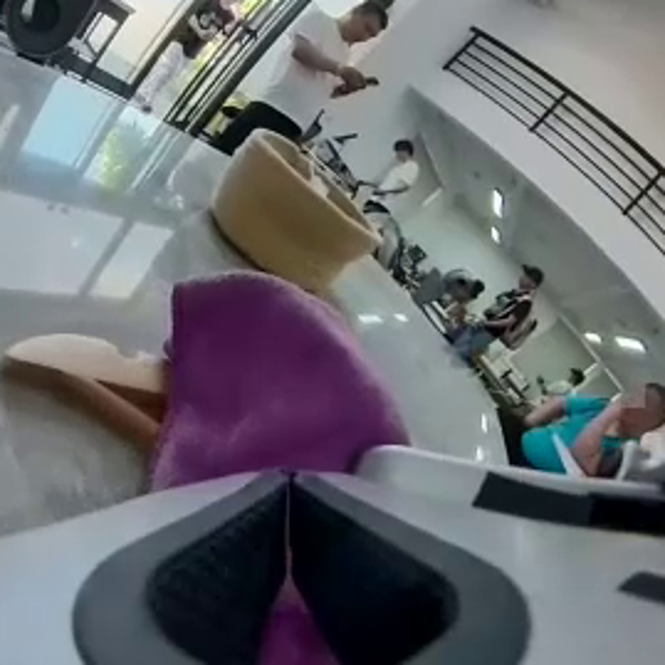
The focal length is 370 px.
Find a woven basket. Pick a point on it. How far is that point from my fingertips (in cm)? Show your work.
Where the fingertips would meet: at (308, 458), depth ≈ 11.0 cm
Woven basket: at (297, 233), depth ≈ 33.0 cm
Ahead = object depth - fingertip depth = 33.0 - 11.0 = 22.0 cm
Right of the fingertips ≈ 0.5 cm
Down from the fingertips ≈ -10.1 cm
Distance = √(ahead² + right² + down²) = √(22.0² + 0.5² + (-10.1)²) = 24.2 cm
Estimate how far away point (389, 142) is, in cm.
540.8
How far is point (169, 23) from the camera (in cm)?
279.4
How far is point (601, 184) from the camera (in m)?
3.51
